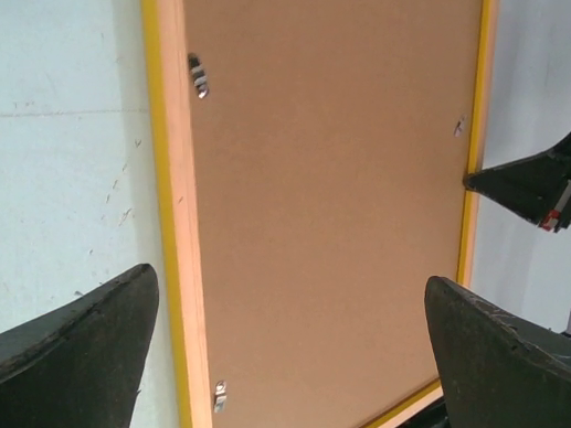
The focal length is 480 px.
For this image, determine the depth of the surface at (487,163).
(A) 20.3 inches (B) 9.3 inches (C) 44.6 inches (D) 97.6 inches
(A) 20.3 inches
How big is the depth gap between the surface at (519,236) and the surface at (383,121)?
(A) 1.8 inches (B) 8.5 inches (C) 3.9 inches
(B) 8.5 inches
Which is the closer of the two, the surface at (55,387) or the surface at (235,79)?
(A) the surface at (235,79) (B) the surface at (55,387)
(B) the surface at (55,387)
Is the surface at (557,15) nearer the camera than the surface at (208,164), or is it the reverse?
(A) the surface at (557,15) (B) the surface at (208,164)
(B) the surface at (208,164)
